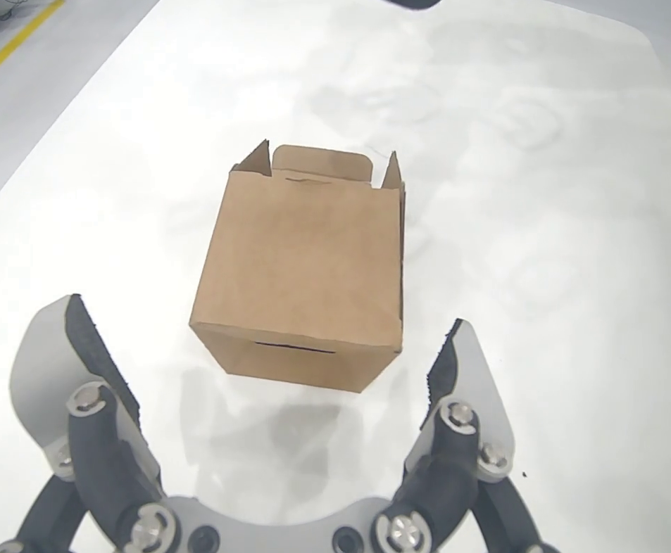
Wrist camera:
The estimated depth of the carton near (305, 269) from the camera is 126 millimeters.
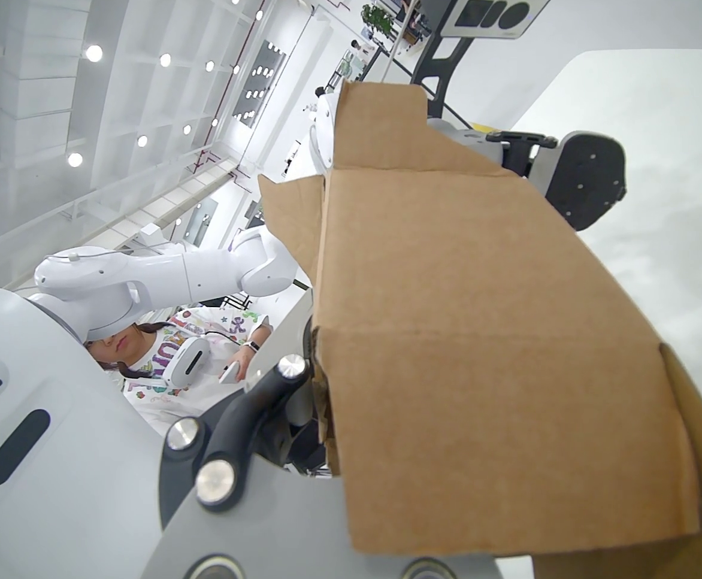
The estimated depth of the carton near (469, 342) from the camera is 66 millimeters.
